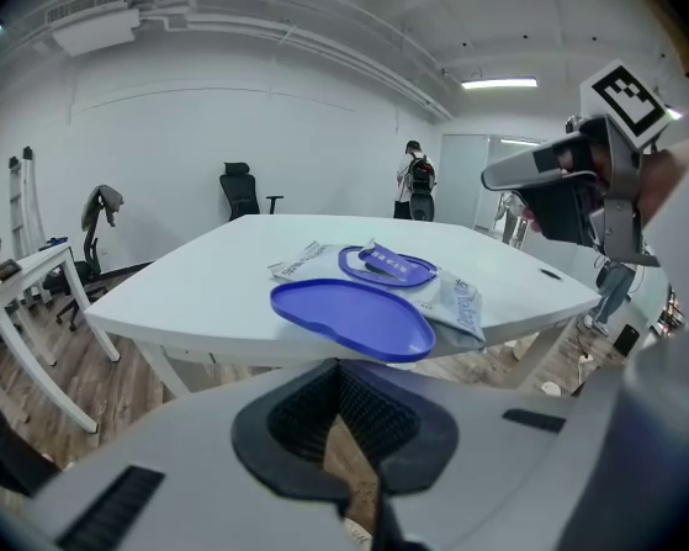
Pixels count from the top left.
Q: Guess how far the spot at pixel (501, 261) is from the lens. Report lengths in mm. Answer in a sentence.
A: The spot at pixel (501, 261) lies at roughly 344 millimeters from the camera.
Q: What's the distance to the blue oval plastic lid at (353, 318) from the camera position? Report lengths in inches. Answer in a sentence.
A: The blue oval plastic lid at (353, 318) has a depth from the camera of 4.9 inches.
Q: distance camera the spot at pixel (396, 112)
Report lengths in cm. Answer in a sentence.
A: Along the camera's viewing axis, the spot at pixel (396, 112) is 283.2 centimeters out.
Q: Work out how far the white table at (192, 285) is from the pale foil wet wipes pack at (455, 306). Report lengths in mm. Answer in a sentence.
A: The straight-line distance between the white table at (192, 285) and the pale foil wet wipes pack at (455, 306) is 276 millimeters.
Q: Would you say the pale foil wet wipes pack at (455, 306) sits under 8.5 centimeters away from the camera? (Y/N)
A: N.
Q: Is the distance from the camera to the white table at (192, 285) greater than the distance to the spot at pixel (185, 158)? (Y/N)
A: N.
